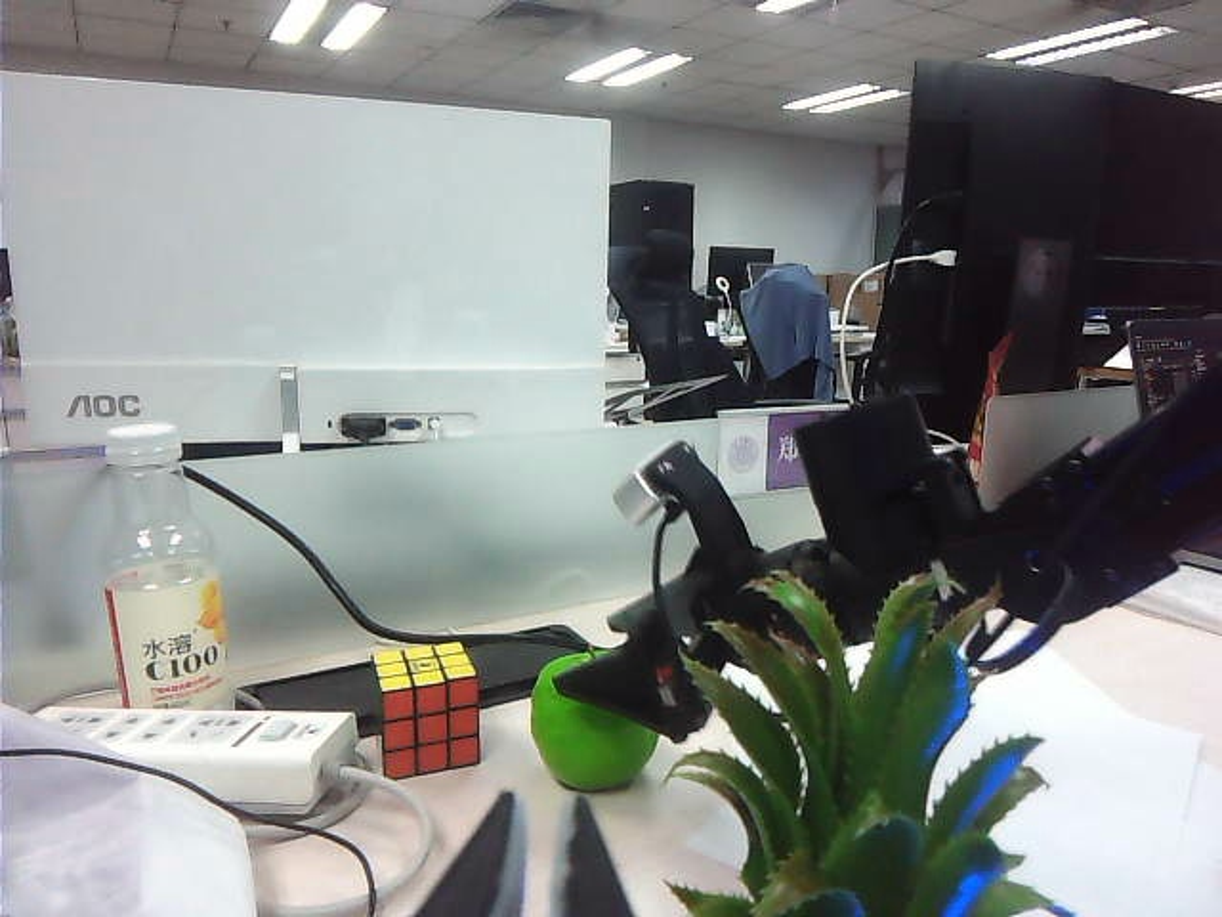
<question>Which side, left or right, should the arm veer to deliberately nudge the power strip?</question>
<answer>left</answer>
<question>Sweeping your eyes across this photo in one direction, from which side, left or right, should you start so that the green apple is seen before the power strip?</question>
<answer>right</answer>
